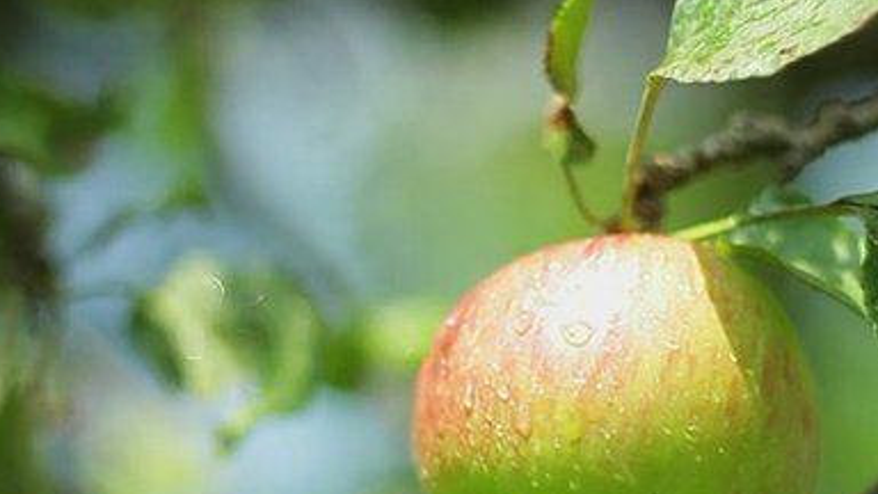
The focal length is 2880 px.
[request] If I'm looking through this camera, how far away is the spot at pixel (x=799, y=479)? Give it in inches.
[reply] ~19.7 in
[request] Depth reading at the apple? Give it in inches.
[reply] ~18.9 in
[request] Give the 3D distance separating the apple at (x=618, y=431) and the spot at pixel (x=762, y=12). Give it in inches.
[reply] ~2.9 in
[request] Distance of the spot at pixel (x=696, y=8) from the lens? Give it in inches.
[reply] ~19.1 in
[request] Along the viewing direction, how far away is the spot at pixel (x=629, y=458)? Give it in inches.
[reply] ~18.9 in
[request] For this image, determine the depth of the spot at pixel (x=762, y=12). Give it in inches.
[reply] ~18.6 in
